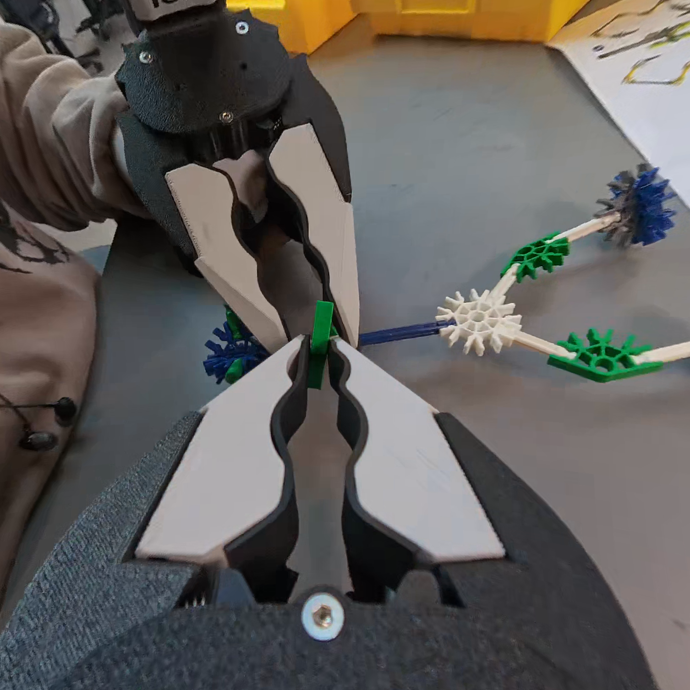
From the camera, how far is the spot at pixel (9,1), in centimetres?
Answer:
That's 237.7 centimetres.
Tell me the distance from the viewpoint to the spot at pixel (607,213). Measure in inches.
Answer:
Depth: 7.8 inches.
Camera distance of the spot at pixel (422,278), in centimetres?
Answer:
23.2 centimetres, roughly.
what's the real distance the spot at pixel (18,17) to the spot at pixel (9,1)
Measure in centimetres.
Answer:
My estimate is 9.1 centimetres.
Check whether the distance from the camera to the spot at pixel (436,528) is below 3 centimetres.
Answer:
no
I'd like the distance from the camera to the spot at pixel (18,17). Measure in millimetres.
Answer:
It's roughly 2461 millimetres from the lens.
